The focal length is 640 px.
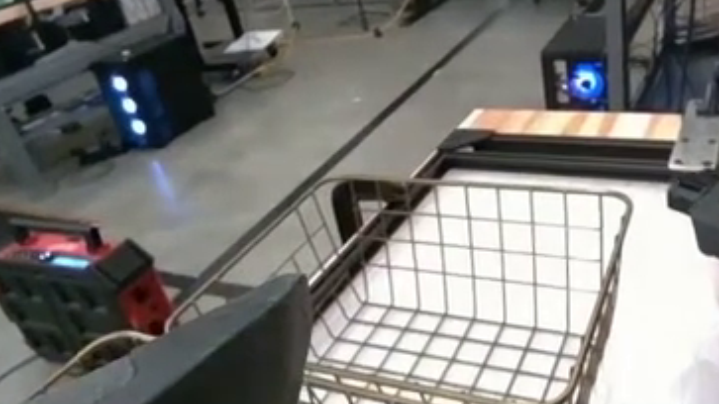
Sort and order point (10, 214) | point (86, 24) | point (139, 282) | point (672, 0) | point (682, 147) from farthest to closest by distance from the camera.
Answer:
point (86, 24), point (10, 214), point (672, 0), point (139, 282), point (682, 147)

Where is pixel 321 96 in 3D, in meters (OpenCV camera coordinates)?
(-0.197, -0.603, 3.718)

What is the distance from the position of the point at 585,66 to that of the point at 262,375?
2.298 meters

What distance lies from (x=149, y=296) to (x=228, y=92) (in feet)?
8.071

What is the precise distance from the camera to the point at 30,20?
3.207m

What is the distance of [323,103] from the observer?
361.3cm

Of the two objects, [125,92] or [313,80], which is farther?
[313,80]

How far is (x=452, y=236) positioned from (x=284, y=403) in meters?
0.602

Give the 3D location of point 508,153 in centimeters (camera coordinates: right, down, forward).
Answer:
(18.9, -6.2, 79.6)

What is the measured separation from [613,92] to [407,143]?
3.520ft

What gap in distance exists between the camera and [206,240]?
2566 millimetres

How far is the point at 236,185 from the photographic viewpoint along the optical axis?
295.7 centimetres

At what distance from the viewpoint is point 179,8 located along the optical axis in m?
3.791

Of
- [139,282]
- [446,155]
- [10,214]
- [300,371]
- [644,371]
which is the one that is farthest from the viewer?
[10,214]

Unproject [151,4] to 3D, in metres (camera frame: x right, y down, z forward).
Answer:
(-1.195, -1.158, 3.977)

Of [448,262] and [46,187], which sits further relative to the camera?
[46,187]

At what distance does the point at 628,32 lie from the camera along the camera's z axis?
6.429 ft

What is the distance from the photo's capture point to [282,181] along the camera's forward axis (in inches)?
113.12

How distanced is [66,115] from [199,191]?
1.043 metres

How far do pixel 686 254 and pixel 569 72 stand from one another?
180.5 cm

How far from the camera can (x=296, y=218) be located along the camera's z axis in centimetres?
254.2

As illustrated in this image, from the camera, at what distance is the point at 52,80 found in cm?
337.7

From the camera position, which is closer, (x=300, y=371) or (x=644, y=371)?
(x=300, y=371)
